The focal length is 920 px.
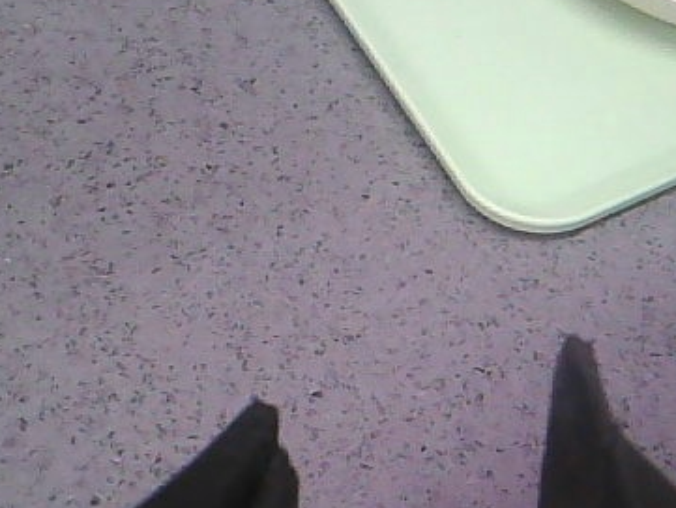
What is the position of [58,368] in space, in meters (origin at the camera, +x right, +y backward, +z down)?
(-0.090, -0.311, 0.037)

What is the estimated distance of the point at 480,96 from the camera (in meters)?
0.371

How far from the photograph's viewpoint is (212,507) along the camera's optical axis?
9.2cm

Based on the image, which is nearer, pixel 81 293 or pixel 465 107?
pixel 81 293

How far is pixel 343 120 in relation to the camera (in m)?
0.368

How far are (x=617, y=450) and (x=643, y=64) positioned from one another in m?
0.312

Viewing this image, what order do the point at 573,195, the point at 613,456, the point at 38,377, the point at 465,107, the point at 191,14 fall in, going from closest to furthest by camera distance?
the point at 613,456 → the point at 38,377 → the point at 573,195 → the point at 465,107 → the point at 191,14

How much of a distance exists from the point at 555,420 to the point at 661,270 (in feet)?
0.703

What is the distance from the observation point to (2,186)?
0.352 m

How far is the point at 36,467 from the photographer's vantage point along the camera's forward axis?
29.2 centimetres

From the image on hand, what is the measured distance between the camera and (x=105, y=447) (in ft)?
0.969

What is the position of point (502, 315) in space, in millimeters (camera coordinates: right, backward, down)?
(58, -317, 22)

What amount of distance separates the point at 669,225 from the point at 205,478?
278mm

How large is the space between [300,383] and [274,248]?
0.055m

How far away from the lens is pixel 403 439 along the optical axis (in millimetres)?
293

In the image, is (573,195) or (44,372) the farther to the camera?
(573,195)

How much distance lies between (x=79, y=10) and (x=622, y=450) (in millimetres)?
355

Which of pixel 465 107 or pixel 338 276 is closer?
pixel 338 276

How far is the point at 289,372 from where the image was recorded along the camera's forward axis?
0.308 m

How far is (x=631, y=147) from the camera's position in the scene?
355 mm

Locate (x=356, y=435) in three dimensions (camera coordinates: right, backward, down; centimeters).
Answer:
(0.6, -29.5, 5.8)

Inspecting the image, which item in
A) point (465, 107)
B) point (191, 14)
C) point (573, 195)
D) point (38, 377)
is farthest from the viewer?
point (191, 14)

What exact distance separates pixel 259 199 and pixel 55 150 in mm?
80
